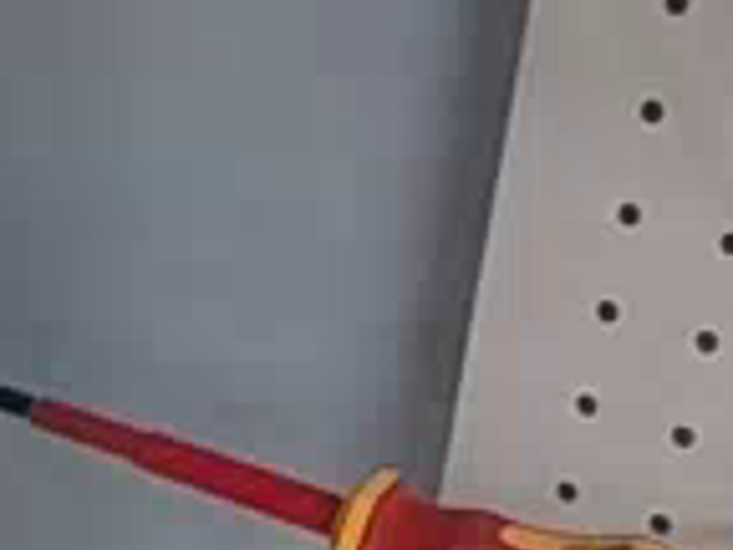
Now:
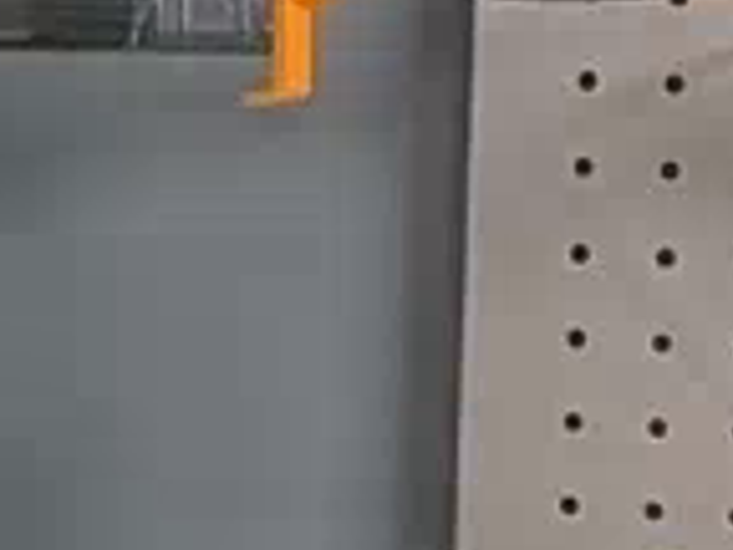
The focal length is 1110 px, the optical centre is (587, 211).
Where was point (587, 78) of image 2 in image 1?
out of view
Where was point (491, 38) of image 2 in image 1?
out of view
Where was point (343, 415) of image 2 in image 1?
[367, 235]
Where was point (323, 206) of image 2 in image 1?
out of view
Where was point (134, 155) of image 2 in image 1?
out of view
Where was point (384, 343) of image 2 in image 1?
[422, 165]
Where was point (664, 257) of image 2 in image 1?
out of view
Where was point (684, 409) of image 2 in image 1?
out of view
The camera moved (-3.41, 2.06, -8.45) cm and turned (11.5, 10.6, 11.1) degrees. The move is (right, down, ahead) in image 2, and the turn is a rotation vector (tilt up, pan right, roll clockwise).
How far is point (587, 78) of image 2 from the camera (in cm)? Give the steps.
In image 1: out of view, so can't triangulate
Estimated depth: about 37.7 cm
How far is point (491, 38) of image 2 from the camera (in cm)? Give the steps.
In image 1: out of view, so can't triangulate
Estimated depth: about 37.7 cm
